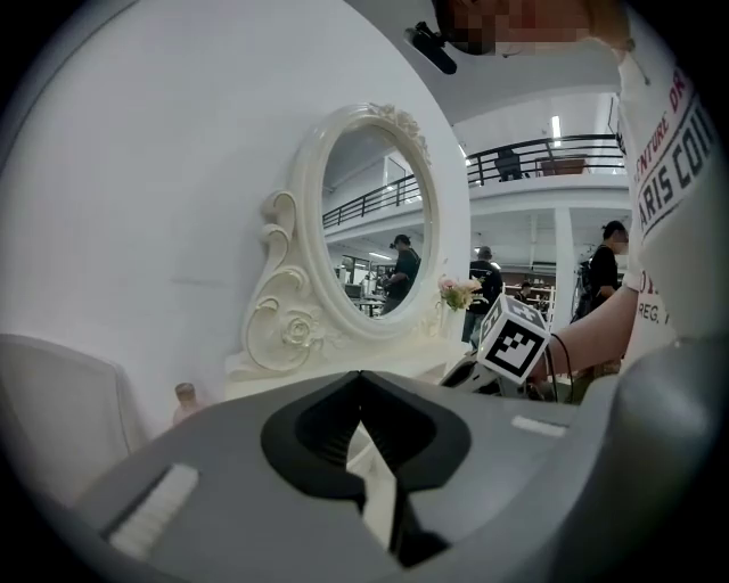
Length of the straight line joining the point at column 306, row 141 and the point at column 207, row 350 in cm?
43.6 cm
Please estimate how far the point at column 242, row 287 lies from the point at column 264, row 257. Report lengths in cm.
6.6 cm
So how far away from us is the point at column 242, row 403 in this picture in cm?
6.0 cm
